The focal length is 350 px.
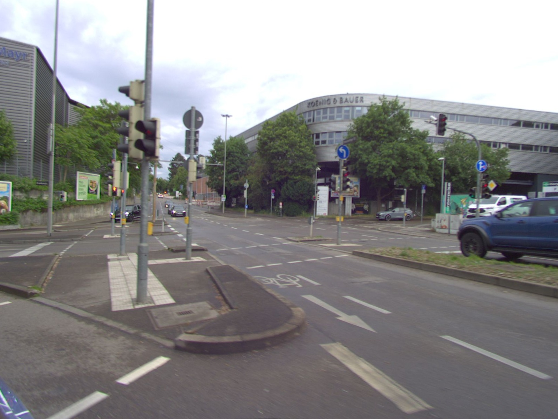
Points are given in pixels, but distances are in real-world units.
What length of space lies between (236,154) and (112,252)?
56.8 metres

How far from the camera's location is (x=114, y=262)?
33.4 feet

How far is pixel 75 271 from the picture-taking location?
880cm

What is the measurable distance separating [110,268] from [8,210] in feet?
84.7

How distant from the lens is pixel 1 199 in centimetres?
2730

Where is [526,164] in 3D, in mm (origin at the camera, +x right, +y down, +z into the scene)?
(38513, -6815, 55201)

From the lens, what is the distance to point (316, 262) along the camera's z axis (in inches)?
388

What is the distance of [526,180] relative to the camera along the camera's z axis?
56.1 meters

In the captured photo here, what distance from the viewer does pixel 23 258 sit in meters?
11.8

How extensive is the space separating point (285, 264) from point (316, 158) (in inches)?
1713

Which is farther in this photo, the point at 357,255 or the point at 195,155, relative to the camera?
the point at 357,255

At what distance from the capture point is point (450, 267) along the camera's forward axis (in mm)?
8060

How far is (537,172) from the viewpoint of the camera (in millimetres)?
55807

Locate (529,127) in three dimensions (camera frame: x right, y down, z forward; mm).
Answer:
(38975, -12408, 55130)

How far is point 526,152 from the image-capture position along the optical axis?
55.2m

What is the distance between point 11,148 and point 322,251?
31576mm

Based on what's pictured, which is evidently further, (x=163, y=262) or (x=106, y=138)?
(x=106, y=138)

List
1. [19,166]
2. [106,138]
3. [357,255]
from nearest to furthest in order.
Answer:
[357,255] < [19,166] < [106,138]

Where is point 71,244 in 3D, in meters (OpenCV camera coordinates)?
(-10.35, 1.69, 17.08)

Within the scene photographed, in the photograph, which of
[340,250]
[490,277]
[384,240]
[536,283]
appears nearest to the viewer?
[536,283]

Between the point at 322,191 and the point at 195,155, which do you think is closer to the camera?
the point at 195,155

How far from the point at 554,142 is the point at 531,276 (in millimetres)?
63816

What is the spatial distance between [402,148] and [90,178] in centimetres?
3544
